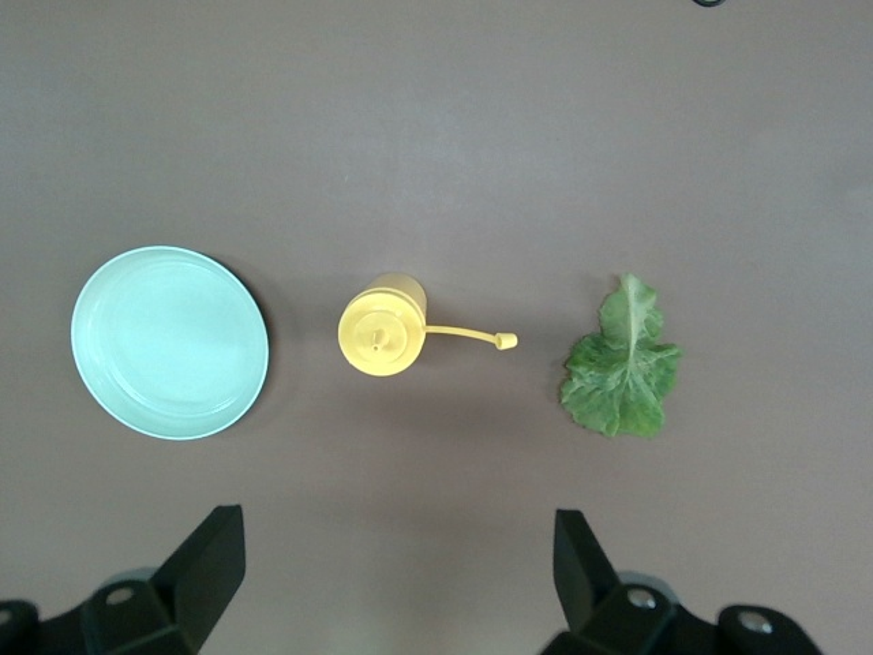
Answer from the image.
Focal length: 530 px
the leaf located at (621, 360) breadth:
107 mm.
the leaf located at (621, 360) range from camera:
529 mm.
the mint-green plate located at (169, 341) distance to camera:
544 mm.
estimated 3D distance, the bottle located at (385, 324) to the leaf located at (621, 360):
273 mm.
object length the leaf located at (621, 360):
160 mm.
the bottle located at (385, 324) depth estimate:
372 mm.
